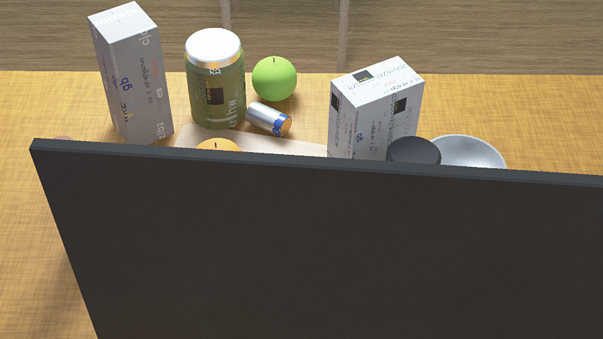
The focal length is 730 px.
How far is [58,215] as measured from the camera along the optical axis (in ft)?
1.276

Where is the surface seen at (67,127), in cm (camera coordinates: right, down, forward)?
(-34.5, -6.2, 108.4)

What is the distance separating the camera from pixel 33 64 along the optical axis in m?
2.549

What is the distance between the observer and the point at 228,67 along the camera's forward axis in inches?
39.50

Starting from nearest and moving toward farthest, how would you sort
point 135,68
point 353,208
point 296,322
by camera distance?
point 353,208 < point 296,322 < point 135,68

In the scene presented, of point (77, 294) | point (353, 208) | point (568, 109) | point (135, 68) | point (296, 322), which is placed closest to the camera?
point (353, 208)

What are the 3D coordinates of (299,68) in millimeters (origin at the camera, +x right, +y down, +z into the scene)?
(-8, -352, 2554)

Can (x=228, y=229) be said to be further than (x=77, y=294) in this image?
No

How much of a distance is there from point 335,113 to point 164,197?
56.4cm

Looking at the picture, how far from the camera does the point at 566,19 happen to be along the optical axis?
277.1 cm

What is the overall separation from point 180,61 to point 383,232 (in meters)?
2.280

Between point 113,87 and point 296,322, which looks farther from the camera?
point 113,87

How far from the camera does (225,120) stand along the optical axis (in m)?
1.062

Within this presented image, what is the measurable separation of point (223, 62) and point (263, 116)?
0.358ft

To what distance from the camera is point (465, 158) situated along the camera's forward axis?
103.7 cm

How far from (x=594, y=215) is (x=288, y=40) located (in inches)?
93.27

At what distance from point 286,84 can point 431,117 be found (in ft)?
0.735

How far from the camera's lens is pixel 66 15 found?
9.027 ft

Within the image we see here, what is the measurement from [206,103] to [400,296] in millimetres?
671

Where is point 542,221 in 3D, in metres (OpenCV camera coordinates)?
(0.118, 0.026, 0.361)

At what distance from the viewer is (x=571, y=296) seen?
405 mm

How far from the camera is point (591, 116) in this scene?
1114mm
